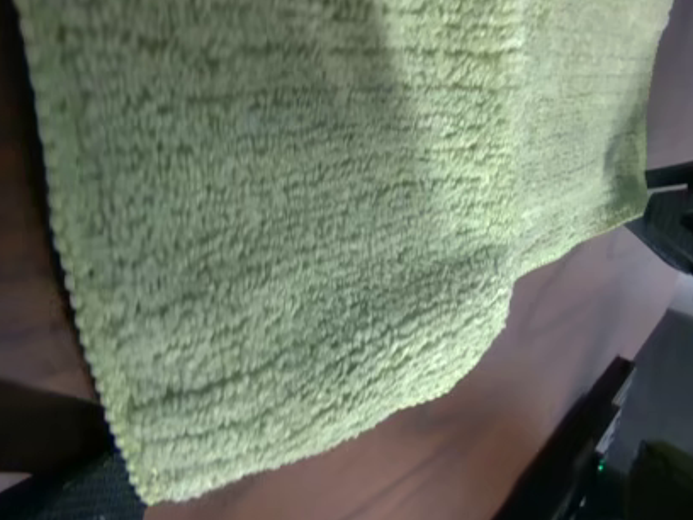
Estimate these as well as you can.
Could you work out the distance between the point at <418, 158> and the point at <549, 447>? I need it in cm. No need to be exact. 36 cm
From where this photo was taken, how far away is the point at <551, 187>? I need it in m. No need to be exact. 0.20 m
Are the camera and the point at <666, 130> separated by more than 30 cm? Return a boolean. true
